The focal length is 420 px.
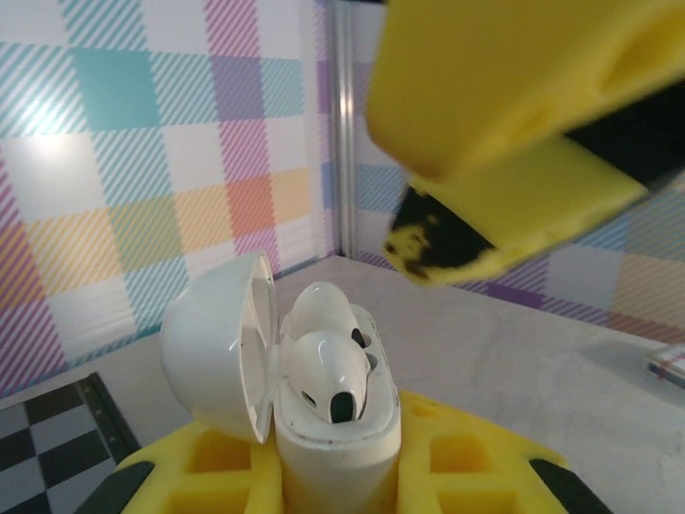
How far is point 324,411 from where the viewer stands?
0.061m

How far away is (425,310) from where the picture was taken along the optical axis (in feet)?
1.923

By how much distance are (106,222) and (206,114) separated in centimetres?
20.1

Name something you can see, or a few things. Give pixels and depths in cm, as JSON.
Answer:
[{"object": "earbud", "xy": [334, 378], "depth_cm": 6.2}, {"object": "white charging case", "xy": [337, 460], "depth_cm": 5.7}]

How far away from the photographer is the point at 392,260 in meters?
0.101

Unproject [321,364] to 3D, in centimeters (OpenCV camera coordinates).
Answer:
(-0.2, 1.6, 6.3)

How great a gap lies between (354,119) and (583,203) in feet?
2.356

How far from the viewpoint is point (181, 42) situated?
54.0 centimetres

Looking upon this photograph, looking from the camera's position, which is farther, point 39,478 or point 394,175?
point 394,175

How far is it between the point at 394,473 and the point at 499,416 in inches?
14.57

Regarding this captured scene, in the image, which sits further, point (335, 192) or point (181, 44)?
point (335, 192)

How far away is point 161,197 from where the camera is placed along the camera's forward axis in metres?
0.559

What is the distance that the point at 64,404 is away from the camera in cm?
35.6

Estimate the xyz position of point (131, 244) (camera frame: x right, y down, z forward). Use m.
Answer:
(-0.264, -0.018, 0.538)

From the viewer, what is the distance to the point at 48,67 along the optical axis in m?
0.438

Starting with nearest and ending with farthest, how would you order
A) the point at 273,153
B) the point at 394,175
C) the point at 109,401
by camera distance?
1. the point at 109,401
2. the point at 273,153
3. the point at 394,175

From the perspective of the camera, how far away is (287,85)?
0.689 meters

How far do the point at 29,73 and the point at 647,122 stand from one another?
1.747 ft
